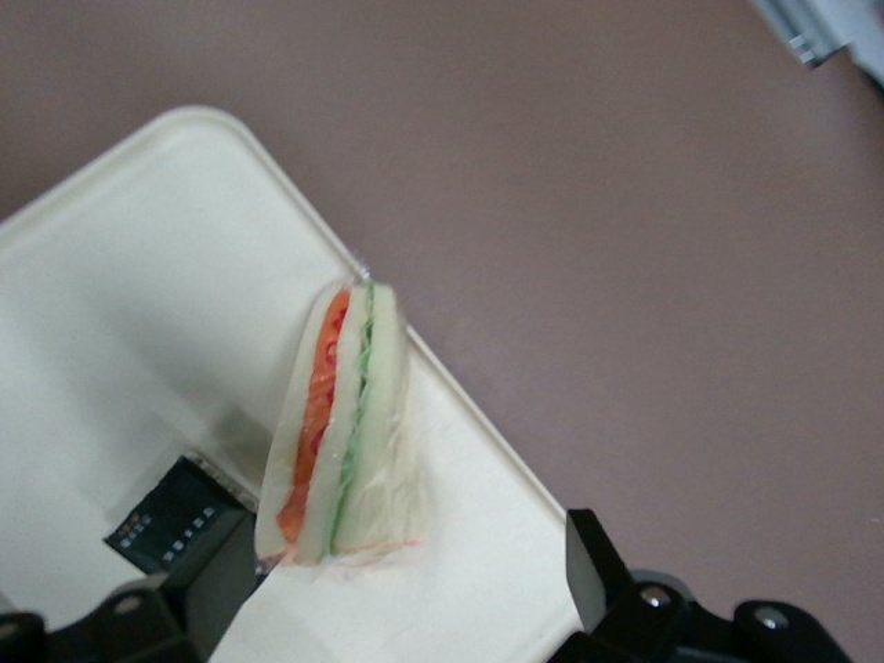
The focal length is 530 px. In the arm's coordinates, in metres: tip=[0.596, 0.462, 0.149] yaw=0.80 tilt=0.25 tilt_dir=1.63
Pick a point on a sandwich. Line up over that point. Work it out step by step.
Sandwich: at (339, 434)
Going straight down, the gripper lands at: (390, 443)
Gap right in the picture ≈ -0.027 m
Gap up in the picture ≈ 0.007 m
Picture right, in the arm's axes = (cos(yaw), sin(yaw)) = (cos(0.80), sin(0.80)) = (0.697, 0.717)
Picture up, in the arm's axes = (-sin(yaw), cos(yaw)) = (-0.717, 0.697)
Move = gap right × picture right + gap up × picture up = -0.027 × (0.697, 0.717) + 0.007 × (-0.717, 0.697) = (-0.024, -0.014) m
New position = tip + move = (0.596, 0.462) + (-0.024, -0.014) = (0.572, 0.448) m
Length of the move = √((-0.024)² + (-0.014)²) = 0.028 m
Lined up before the move (within 0.02 m)? 0.028 ≥ 0.02, so no
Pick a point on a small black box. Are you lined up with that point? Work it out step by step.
Small black box: at (173, 518)
Going straight down, the gripper lands at: (390, 443)
Gap right in the picture ≈ -0.109 m
Gap up in the picture ≈ -0.032 m
Picture right, in the arm's axes = (cos(yaw), sin(yaw)) = (cos(0.80), sin(0.80)) = (0.697, 0.717)
Picture up, in the arm's axes = (-sin(yaw), cos(yaw)) = (-0.717, 0.697)
Move = gap right × picture right + gap up × picture up = -0.109 × (0.697, 0.717) + (-0.032) × (-0.717, 0.697) = (-0.053, -0.100) m
New position = tip + move = (0.596, 0.462) + (-0.053, -0.100) = (0.543, 0.362) m
Length of the move = √((-0.053)² + (-0.100)²) = 0.113 m
Lined up (within 0.02 m)? 0.113 ≥ 0.02, so no
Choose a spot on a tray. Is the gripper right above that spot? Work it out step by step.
Tray: at (123, 278)
Going straight down, the gripper lands at: (390, 443)
Gap right in the picture ≈ -0.144 m
Gap up in the picture ≈ 0.093 m
Picture right, in the arm's axes = (cos(yaw), sin(yaw)) = (cos(0.80), sin(0.80)) = (0.697, 0.717)
Picture up, in the arm's axes = (-sin(yaw), cos(yaw)) = (-0.717, 0.697)
Move = gap right × picture right + gap up × picture up = -0.144 × (0.697, 0.717) + 0.093 × (-0.717, 0.697) = (-0.167, -0.038) m
New position = tip + move = (0.596, 0.462) + (-0.167, -0.038) = (0.429, 0.424) m
Length of the move = √((-0.167)² + (-0.038)²) = 0.171 m
Lined up (within 0.02 m)? 0.171 ≥ 0.02, so no
